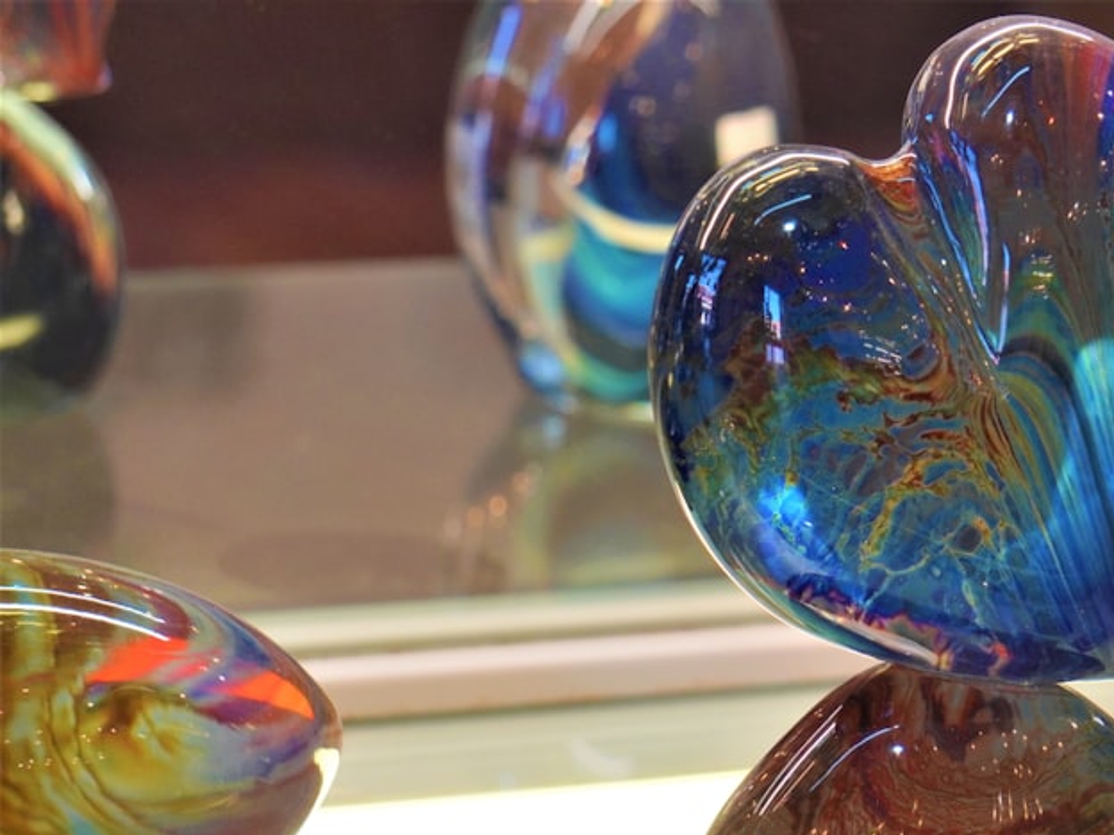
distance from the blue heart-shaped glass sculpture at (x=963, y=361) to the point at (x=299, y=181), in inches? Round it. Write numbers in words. Fifteen inches.
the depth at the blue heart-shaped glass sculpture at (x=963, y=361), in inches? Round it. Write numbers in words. Twenty-seven inches.
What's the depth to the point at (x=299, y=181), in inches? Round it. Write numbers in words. Forty inches.
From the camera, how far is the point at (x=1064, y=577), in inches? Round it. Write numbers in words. Twenty-seven inches.
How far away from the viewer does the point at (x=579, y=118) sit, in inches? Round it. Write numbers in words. Forty-one inches.
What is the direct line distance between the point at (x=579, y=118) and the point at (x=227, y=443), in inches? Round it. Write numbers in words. Five inches.
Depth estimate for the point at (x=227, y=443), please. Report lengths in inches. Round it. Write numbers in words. Forty-one inches.
